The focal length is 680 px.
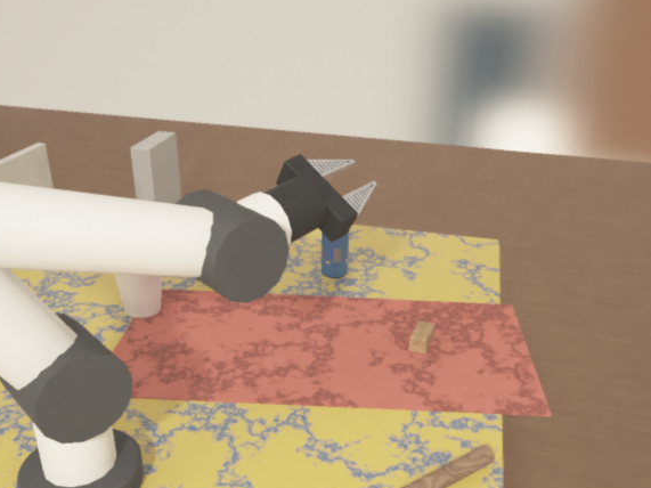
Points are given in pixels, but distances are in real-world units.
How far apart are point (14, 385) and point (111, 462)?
154 mm

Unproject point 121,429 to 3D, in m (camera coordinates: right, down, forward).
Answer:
(-0.269, 0.245, 0.906)

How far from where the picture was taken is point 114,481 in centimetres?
77.1

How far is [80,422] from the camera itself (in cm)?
71.5

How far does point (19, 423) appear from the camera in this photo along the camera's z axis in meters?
0.916

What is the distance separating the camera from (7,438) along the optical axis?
889 millimetres

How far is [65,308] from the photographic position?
47.04 inches

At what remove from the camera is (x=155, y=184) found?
2.843 meters

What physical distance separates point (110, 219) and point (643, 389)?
7.838 feet

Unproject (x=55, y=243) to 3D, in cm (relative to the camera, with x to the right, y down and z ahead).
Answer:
(-24.8, 0.0, 64.5)

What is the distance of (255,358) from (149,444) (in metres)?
0.226

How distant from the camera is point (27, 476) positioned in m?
0.779

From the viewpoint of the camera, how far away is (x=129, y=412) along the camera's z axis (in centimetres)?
93.9

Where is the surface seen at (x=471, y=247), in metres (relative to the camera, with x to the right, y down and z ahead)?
(0.315, 0.009, 1.455)

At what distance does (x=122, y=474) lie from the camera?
2.562ft
